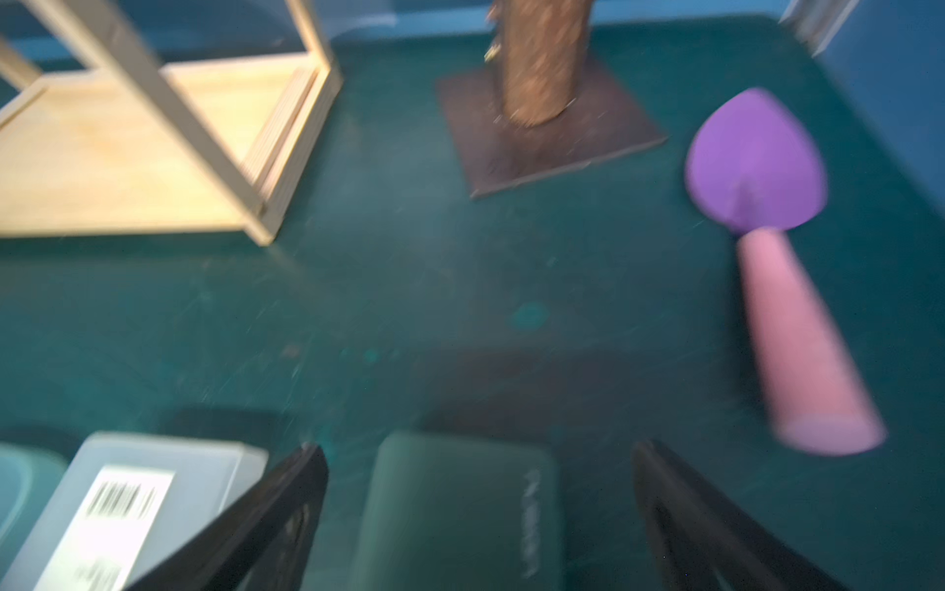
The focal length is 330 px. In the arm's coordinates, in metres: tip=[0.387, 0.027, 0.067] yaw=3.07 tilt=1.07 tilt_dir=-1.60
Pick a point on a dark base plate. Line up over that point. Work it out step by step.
Dark base plate: pixel (605, 128)
Where the gripper would land: (480, 482)
Offset right in the image ~ 0.094 m
Offset up in the image ~ 0.220 m
Image right, in the arm's axes = (cos(yaw), sin(yaw)) = (cos(3.07), sin(3.07)) = (-0.997, 0.072)
Image up, in the arm's axes = (-sin(yaw), cos(yaw)) = (-0.072, -0.997)
Move = offset right * image right + offset up * image up = 0.094 * (-0.997, 0.072) + 0.220 * (-0.072, -0.997) = (-0.110, -0.213) m
New position = tip + move = (0.387, 0.027) + (-0.110, -0.213) = (0.277, -0.186) m
Length of the move = sqrt((-0.110)**2 + (-0.213)**2) = 0.240 m
Lined up before the move (within 0.02 m)? 0.240 >= 0.02, so no
